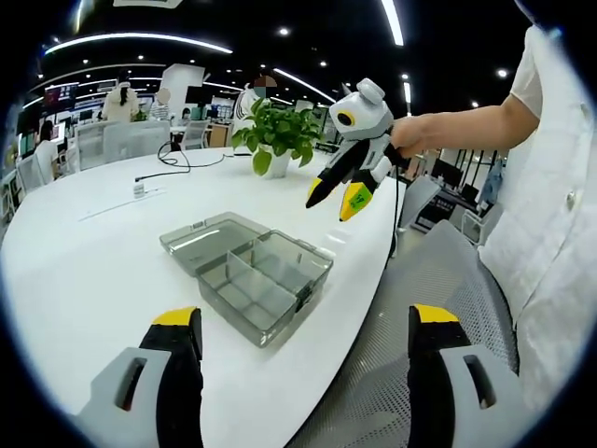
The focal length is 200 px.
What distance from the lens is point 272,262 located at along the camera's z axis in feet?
1.067

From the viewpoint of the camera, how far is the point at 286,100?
517.9 centimetres

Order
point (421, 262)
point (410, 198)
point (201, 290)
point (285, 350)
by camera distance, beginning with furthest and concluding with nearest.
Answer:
1. point (410, 198)
2. point (421, 262)
3. point (201, 290)
4. point (285, 350)

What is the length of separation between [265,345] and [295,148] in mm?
675

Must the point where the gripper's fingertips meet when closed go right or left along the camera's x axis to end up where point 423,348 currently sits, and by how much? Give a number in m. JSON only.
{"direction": "right", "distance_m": 0.050}

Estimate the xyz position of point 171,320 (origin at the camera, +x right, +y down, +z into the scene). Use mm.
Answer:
(-66, 49, 73)

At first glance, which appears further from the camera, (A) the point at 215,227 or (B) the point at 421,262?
(A) the point at 215,227

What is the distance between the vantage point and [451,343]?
0.185 feet

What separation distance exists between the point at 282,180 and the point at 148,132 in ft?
2.922

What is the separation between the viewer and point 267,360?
0.572ft

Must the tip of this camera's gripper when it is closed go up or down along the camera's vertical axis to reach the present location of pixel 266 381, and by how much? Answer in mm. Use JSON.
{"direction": "down", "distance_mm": 104}

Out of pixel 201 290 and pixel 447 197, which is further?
pixel 447 197

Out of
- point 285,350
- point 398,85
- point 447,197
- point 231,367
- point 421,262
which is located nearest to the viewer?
point 231,367

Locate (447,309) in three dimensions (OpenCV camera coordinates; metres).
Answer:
(0.169, 0.101, 0.168)

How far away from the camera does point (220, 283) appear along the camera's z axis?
0.252 m

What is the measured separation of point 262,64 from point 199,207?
543.3 centimetres

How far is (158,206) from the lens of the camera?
1.275 ft

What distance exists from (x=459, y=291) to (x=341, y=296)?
17.8 centimetres

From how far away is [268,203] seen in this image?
1.793 ft

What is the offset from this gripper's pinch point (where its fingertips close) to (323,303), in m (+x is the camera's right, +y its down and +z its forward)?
(0.025, 0.060, 0.155)

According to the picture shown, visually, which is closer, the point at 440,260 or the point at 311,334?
the point at 311,334

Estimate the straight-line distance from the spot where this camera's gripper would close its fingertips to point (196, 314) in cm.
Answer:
6.9

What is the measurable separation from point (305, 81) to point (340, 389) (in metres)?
5.991

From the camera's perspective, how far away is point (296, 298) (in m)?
0.205

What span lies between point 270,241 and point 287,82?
5.946 m

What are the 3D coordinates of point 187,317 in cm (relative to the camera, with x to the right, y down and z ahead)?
(-6.0, 4.9, 8.1)

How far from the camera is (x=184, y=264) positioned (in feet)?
0.746
